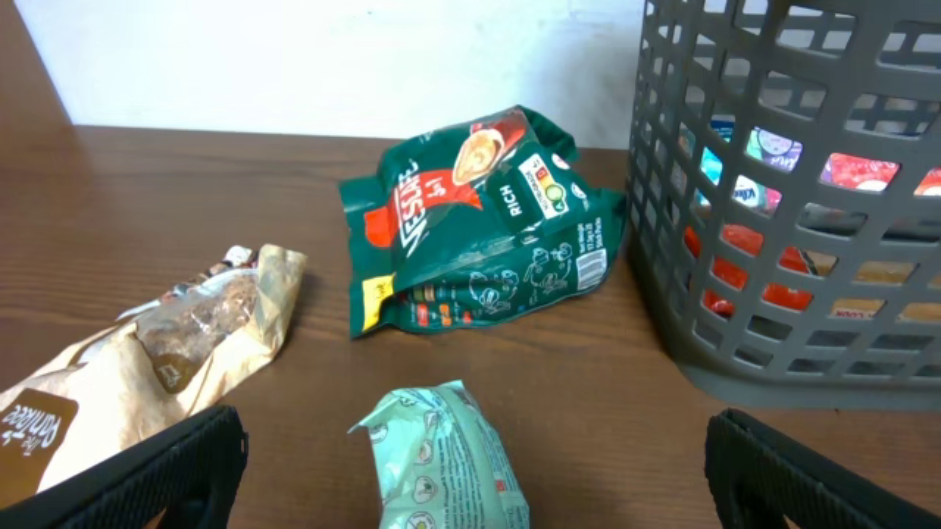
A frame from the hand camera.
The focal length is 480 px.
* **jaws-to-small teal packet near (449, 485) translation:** 0.010 metres left; 0.101 metres down; 0.069 metres forward.
